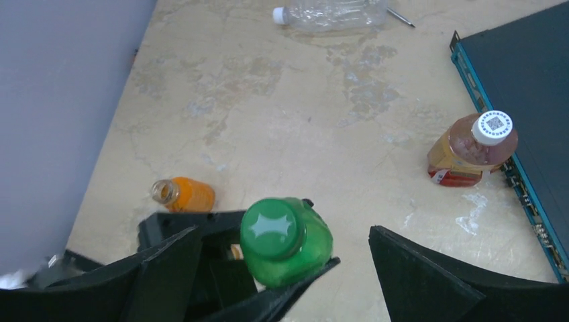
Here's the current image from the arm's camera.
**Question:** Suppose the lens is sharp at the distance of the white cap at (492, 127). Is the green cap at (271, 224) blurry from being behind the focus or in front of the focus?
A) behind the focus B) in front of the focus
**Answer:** B

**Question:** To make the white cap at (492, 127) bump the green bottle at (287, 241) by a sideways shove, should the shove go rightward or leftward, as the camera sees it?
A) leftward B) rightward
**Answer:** A

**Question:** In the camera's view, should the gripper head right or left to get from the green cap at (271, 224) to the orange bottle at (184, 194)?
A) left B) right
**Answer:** A

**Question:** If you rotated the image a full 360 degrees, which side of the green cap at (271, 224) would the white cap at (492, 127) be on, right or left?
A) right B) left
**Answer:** A

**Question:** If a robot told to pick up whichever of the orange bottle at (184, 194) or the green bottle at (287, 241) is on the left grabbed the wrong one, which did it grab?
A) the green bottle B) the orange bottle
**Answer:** A

